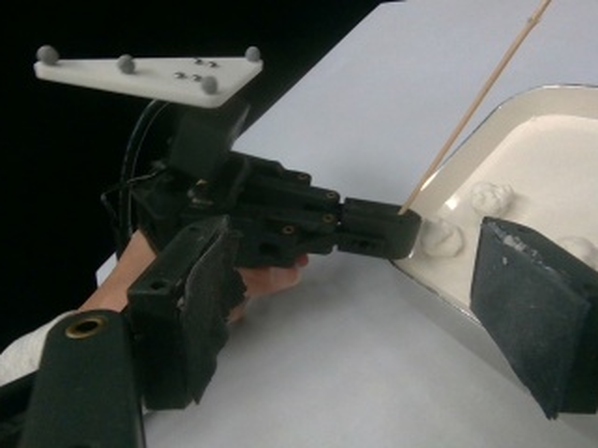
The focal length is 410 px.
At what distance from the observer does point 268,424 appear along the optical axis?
0.227 m

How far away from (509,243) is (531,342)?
20 mm

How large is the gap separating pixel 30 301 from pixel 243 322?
107.5 cm

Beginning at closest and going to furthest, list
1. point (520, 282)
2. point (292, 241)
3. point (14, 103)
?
1. point (520, 282)
2. point (292, 241)
3. point (14, 103)

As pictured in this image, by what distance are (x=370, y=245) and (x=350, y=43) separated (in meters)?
0.387

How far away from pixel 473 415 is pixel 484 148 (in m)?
0.161

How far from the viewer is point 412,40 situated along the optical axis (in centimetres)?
42.1

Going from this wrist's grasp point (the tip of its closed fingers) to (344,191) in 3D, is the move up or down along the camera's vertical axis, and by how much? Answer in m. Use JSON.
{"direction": "up", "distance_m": 0.032}

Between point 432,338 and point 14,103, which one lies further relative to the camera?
point 14,103

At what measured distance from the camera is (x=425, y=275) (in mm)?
226

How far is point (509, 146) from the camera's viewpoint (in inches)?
9.88

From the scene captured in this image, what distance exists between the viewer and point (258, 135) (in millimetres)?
491

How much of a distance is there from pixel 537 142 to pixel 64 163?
1.060m

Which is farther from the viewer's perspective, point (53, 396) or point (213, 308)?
point (213, 308)

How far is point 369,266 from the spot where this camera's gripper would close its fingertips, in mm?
151

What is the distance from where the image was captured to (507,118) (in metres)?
0.255

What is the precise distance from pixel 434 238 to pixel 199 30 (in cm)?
96.5

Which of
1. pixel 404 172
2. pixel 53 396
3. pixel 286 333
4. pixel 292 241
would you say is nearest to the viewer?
pixel 53 396

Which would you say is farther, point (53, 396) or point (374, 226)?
point (374, 226)

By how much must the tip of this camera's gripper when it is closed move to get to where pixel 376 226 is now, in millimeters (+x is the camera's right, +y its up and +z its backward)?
(26, 5, -88)

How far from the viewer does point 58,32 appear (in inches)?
36.01

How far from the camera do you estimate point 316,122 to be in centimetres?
42.5

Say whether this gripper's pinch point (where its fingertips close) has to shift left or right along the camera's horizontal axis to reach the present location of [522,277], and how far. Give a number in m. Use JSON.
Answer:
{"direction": "right", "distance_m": 0.032}

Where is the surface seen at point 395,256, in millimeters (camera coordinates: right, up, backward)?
(49, -17, -205)

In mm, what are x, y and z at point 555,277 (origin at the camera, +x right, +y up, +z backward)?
(46, -10, -71)

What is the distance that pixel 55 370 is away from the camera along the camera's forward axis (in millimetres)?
57

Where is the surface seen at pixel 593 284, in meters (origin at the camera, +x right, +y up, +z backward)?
(0.049, -0.010, -0.066)
